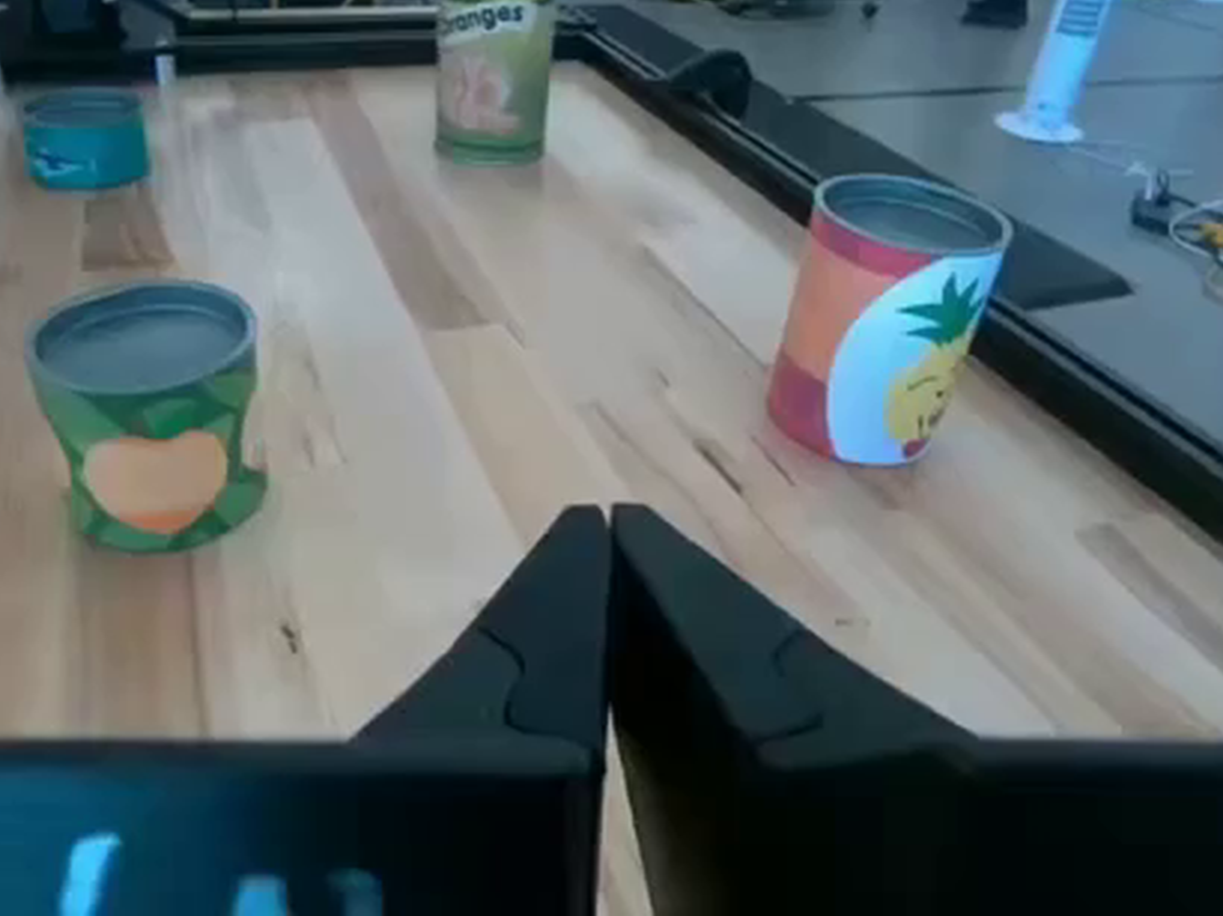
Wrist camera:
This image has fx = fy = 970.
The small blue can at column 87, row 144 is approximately 6.1cm in width.
